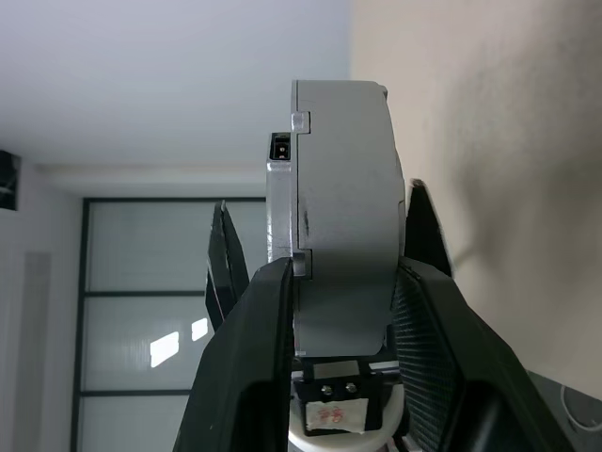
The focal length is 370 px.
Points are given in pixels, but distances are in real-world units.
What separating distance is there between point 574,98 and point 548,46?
0.098 feet

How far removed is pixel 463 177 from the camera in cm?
24.1

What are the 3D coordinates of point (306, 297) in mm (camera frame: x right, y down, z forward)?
(2, 18, 92)

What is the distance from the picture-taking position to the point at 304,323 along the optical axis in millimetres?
96

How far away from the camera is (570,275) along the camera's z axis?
0.15 metres

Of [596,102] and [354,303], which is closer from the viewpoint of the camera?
[354,303]

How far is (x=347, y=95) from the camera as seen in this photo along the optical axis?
0.345ft

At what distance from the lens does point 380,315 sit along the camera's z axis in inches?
3.75

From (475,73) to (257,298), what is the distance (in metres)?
0.21

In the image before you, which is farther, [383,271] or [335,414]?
[335,414]

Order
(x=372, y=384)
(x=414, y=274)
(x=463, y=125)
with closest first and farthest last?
(x=414, y=274)
(x=372, y=384)
(x=463, y=125)

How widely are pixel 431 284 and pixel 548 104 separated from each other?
5.28 inches

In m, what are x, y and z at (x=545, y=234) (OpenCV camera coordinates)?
(0.111, 0.004, 0.164)

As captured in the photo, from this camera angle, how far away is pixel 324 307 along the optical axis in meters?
0.09

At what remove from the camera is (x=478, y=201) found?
223 millimetres

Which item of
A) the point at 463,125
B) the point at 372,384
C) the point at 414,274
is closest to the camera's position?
the point at 414,274

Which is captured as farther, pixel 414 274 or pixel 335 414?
pixel 335 414

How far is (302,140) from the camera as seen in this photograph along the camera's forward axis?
0.10m

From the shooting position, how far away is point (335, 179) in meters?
0.09

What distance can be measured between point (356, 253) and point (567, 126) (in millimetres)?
123

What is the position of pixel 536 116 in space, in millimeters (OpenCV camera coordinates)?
(110, -50, 167)

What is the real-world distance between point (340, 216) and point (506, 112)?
152 millimetres

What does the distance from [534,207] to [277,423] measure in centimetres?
16.3
